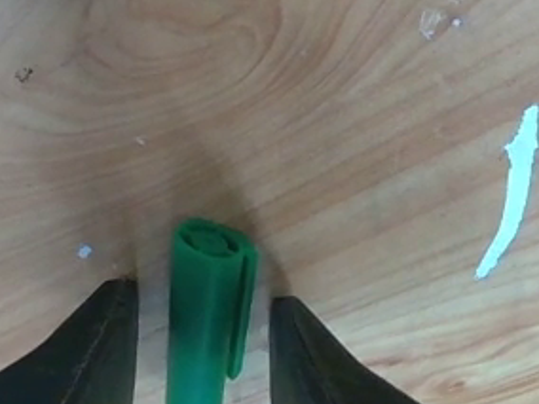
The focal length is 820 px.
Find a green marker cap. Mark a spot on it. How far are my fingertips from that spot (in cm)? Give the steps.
Where the fingertips would meet: at (200, 304), depth ≈ 14.9 cm
Green marker cap: at (215, 255), depth ≈ 13.6 cm
Forward = object depth − fingertip depth = 13.6 − 14.9 = -1.3 cm
Right of the fingertips ≈ 0.3 cm
Down from the fingertips ≈ -1.0 cm
Total distance = √(forward² + right² + down²) = √((-1.3)² + 0.3² + (-1.0)²) = 1.7 cm
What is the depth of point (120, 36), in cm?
12.2
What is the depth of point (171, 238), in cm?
13.9
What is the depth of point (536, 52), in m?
0.122
